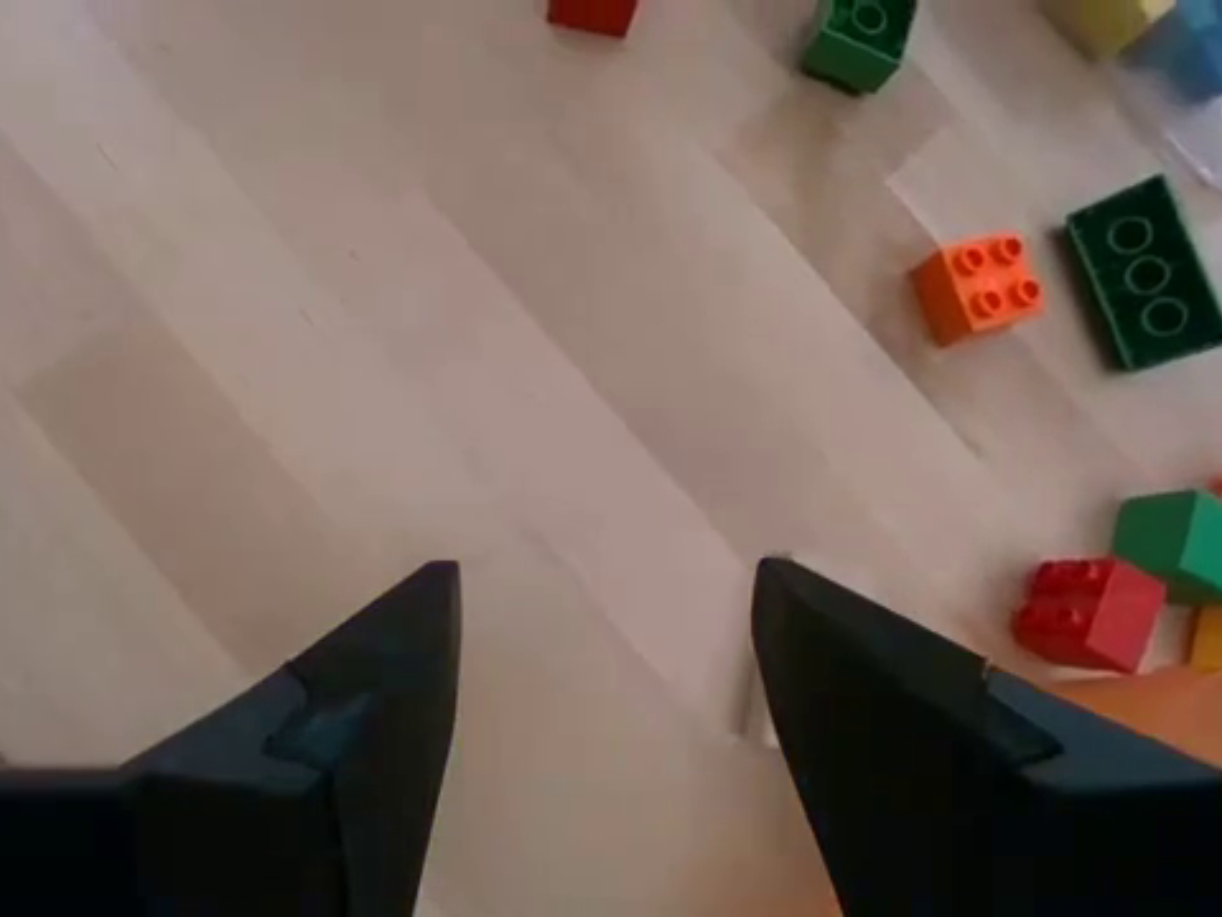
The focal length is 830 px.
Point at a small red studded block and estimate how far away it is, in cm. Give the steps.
Pixel: (1085, 620)
Edge pixels: (1068, 662), (1110, 558)
Size in pixels = √((1110 - 1068)² + (662 - 558)²) = 112 px
Actual size ≈ 3.7 cm
Depth = focal length × actual size / size in pixels = 830 × 3.7 / 112 = 27.4 cm
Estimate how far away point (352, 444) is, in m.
0.264
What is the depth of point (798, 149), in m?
0.308
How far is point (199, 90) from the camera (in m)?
0.276
